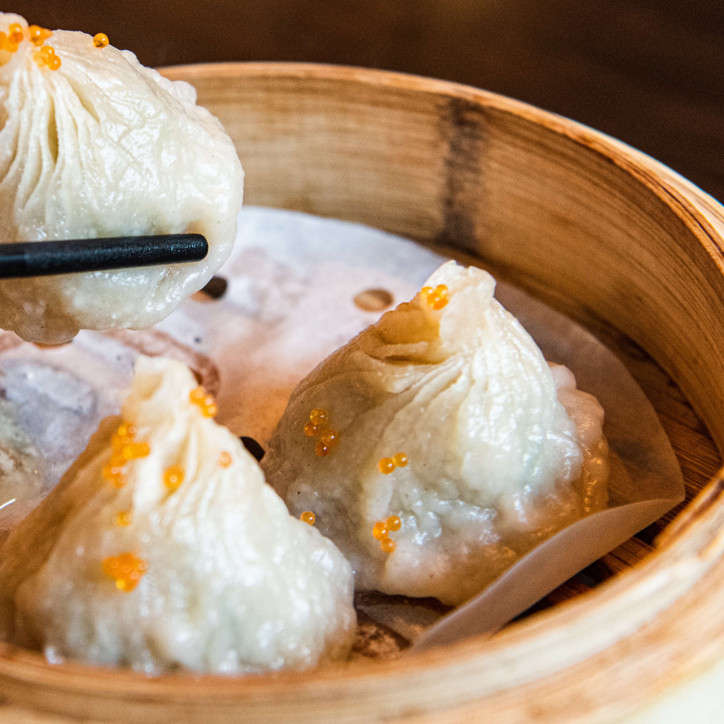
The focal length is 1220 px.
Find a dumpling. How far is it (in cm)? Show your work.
Location: (171, 550)
Edges: (29, 514), (351, 599)
Apparent span = √((351 − 29)² + (599 − 514)²) = 333 px
Physical span ≈ 4.2 cm
Distance = focal length × physical span ÷ apparent span = 1220 × 4.2 ÷ 333 = 15.4 cm
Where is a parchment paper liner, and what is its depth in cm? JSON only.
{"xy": [254, 388], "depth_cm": 21.7}
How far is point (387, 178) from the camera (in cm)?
23.8
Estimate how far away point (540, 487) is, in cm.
17.9
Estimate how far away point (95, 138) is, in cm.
17.2
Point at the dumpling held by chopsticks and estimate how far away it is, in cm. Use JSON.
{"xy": [73, 175], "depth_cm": 17.2}
